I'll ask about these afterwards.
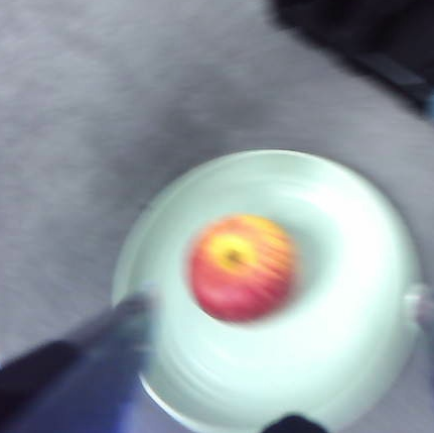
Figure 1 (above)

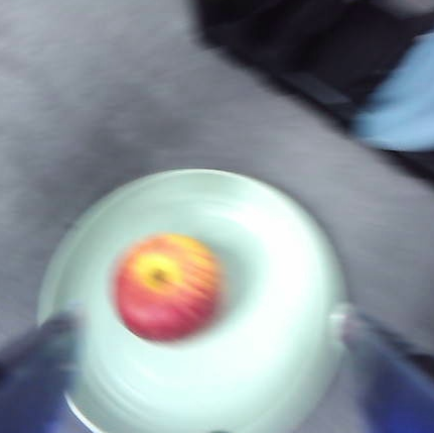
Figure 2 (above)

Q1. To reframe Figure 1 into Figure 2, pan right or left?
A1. right

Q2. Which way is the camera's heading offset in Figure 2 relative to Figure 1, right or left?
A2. right

